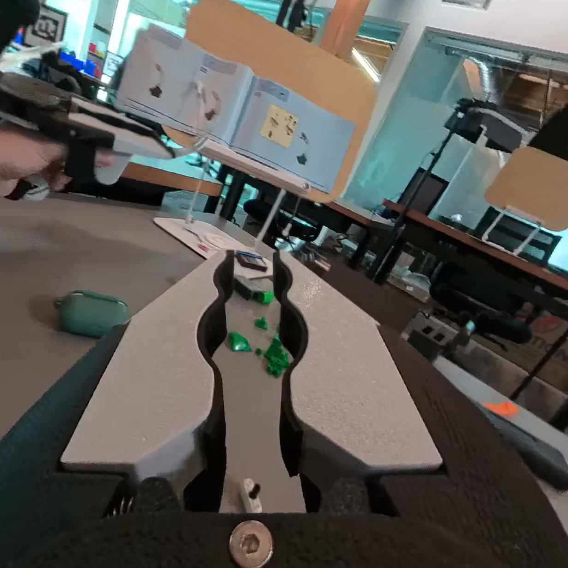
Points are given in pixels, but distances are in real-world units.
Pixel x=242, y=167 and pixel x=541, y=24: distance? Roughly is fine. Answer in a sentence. Between pixel x=242, y=167 and pixel x=541, y=24, the distance is 395 centimetres.
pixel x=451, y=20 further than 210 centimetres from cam Yes.
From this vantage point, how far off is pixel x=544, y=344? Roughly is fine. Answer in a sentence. From the viewpoint of this photo, pixel x=544, y=344 is 352 centimetres away.
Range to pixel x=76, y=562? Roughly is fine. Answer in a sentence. The distance between the lens and pixel x=76, y=562 is 5 centimetres.
